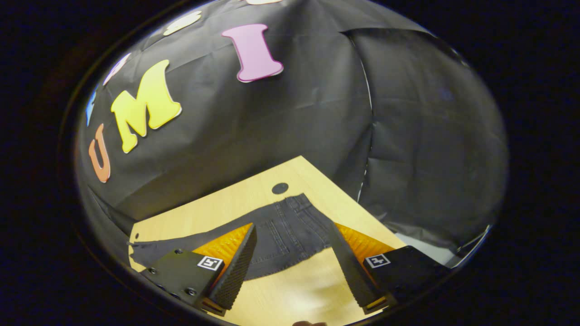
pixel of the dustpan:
Dustpan not visible.
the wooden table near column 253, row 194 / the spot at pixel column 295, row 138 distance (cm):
28
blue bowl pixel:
Not in view.
